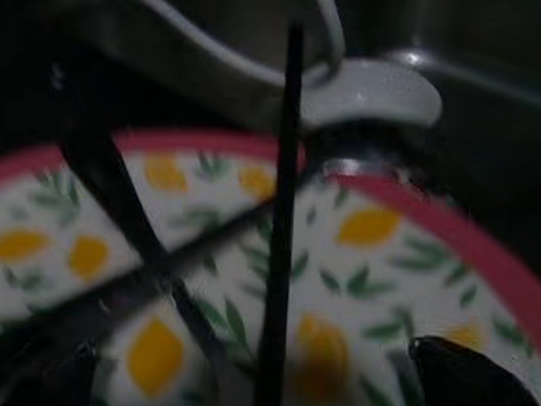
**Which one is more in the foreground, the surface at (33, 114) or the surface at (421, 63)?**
the surface at (33, 114)

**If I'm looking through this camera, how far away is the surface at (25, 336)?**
5.3 in

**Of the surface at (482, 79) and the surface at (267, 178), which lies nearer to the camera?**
the surface at (267, 178)

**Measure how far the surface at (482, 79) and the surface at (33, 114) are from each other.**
21.2 in

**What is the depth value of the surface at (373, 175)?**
7.4 in

